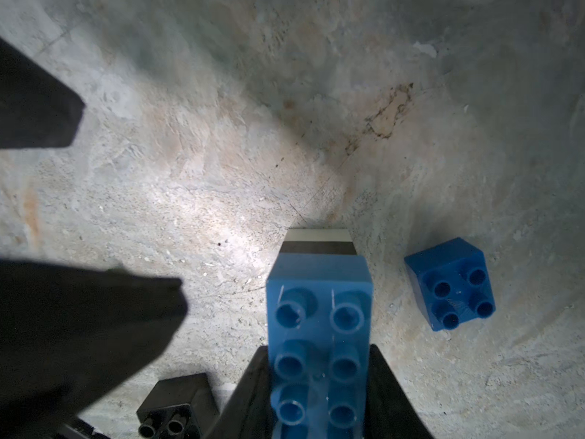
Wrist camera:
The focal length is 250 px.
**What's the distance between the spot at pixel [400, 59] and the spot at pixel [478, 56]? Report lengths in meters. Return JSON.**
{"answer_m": 0.035}

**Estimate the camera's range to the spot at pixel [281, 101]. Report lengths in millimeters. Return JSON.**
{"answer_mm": 114}

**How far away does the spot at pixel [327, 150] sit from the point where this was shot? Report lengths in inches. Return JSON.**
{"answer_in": 4.6}

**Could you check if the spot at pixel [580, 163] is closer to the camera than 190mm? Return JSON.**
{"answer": true}

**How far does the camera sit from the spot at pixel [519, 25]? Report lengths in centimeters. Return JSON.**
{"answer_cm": 9.8}

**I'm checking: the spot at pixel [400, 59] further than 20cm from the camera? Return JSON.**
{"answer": false}

